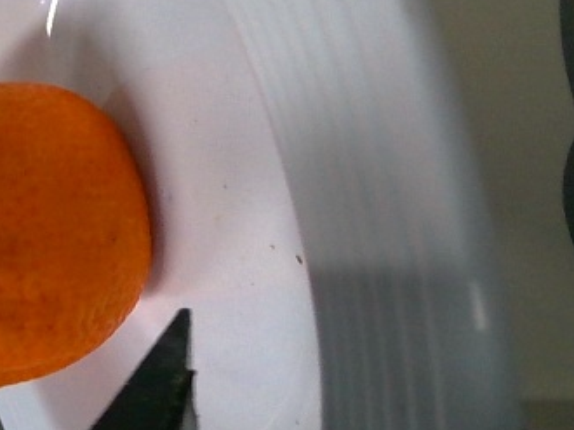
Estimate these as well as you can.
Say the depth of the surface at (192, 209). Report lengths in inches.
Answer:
about 5.9 in
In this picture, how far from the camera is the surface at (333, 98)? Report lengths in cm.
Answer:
about 6.7 cm
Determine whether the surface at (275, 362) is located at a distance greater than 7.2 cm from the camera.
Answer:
yes
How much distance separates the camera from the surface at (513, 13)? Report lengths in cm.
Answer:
about 8.5 cm
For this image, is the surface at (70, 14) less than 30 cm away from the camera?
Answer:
yes
